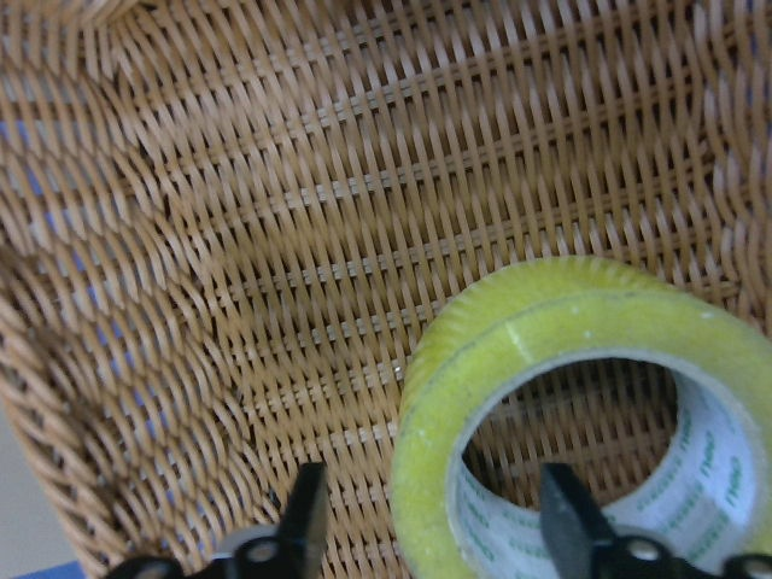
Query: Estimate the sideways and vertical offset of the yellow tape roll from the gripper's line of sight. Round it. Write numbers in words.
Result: three centimetres to the right, five centimetres up
